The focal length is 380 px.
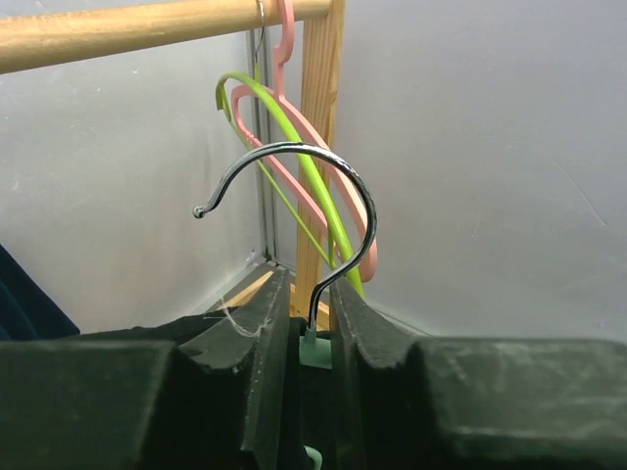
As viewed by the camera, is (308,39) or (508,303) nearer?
(308,39)

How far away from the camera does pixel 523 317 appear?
2.185 feet

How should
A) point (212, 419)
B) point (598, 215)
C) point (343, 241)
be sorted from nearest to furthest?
point (212, 419), point (343, 241), point (598, 215)

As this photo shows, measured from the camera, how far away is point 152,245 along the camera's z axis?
64.9cm

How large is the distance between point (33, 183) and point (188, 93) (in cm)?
25.9

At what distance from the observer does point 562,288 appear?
60.3 centimetres

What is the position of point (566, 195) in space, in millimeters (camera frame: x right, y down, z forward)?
(357, -58, 534)

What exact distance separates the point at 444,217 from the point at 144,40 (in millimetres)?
527

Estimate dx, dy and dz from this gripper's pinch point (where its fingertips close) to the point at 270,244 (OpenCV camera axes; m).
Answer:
(-0.100, 0.002, 0.788)

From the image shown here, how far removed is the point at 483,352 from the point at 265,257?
3.061ft

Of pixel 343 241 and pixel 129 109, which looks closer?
pixel 343 241

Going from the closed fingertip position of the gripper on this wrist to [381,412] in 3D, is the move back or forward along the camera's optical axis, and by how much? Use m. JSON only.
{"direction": "back", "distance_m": 0.097}

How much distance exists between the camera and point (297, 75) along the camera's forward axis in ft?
2.216

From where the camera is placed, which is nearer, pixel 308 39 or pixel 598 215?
pixel 308 39

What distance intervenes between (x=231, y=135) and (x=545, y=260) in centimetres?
57.9

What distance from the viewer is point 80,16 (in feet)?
0.800

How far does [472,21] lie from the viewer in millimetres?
492

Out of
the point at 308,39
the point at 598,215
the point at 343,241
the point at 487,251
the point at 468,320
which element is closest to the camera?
the point at 343,241

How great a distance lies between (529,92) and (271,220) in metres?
0.572

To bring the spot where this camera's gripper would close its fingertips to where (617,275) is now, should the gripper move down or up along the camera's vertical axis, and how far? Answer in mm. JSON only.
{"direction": "down", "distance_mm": 40}

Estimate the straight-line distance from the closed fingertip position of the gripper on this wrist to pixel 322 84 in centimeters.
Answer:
36.2

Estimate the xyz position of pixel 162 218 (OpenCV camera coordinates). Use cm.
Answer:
(-25.6, -3.0, 64.8)

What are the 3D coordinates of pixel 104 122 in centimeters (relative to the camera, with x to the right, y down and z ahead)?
(-27.9, -15.2, 50.8)

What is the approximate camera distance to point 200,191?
0.701 metres

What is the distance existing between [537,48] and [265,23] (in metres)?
0.346

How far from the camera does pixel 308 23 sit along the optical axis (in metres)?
0.423

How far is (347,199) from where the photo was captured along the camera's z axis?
32.1 cm
